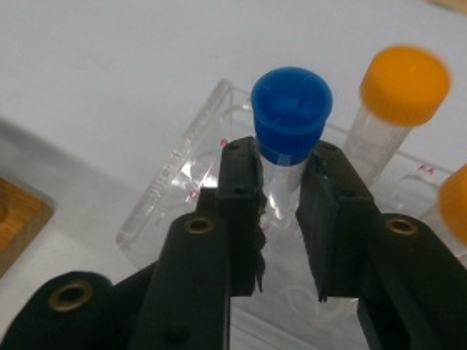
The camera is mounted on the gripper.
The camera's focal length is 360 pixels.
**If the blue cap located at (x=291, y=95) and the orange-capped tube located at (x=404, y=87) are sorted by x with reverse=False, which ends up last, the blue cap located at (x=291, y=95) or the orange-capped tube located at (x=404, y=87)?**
the orange-capped tube

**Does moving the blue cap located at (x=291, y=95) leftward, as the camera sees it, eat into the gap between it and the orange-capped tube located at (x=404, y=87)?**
no

